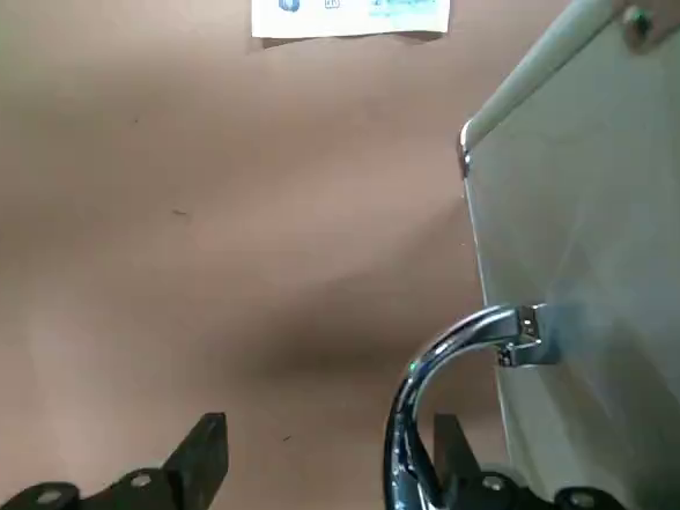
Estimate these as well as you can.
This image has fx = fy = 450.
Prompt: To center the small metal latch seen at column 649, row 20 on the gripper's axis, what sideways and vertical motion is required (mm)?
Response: Move 67mm to the right and 110mm up to align with the small metal latch seen at column 649, row 20.

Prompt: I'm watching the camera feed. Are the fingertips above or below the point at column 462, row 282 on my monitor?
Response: The fingertips appear below the point at column 462, row 282 in the image.

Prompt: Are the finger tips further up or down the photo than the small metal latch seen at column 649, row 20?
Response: The finger tips are further down in the photo.

